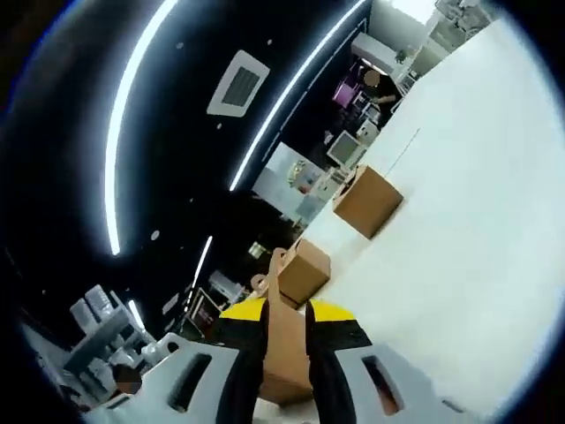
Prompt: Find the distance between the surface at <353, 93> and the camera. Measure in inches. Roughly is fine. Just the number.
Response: 95

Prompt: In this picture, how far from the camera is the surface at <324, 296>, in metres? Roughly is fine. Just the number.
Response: 0.30

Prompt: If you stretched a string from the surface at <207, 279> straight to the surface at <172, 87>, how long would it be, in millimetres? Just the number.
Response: 5385

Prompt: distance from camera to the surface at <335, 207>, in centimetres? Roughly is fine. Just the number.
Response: 30

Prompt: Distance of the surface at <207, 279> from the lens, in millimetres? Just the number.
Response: 5289

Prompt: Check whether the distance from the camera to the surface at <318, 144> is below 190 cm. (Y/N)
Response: N.

